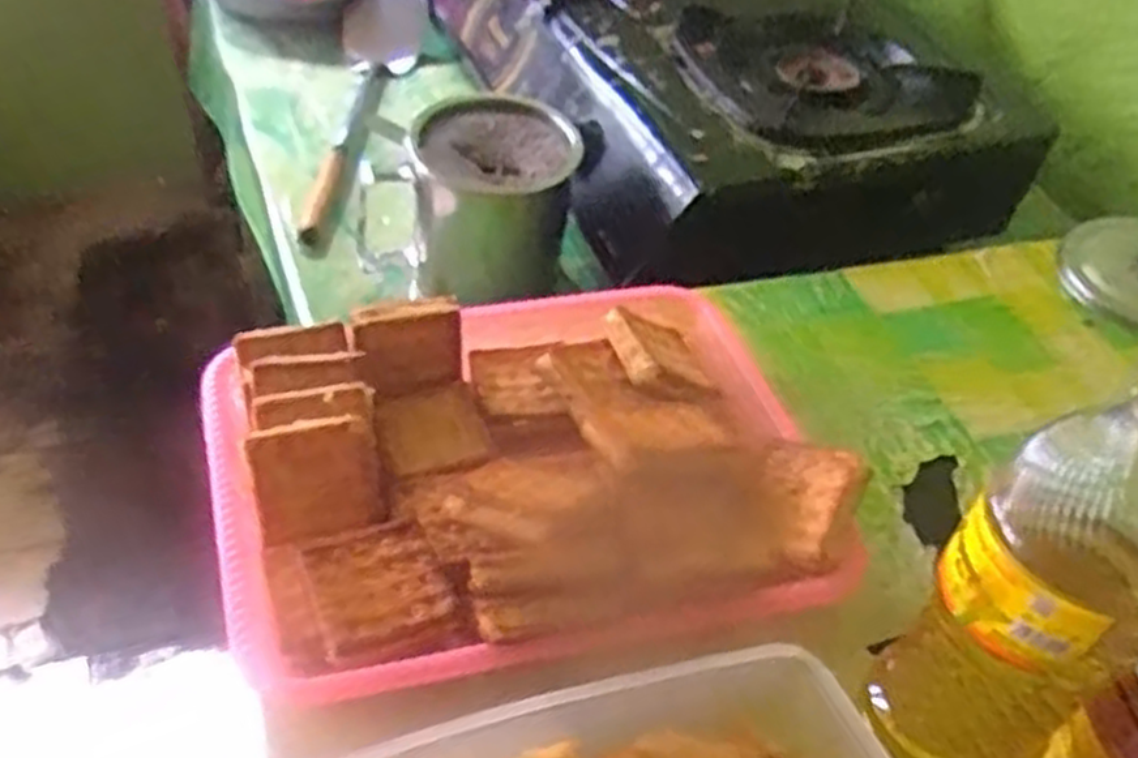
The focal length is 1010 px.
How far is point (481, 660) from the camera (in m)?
0.514
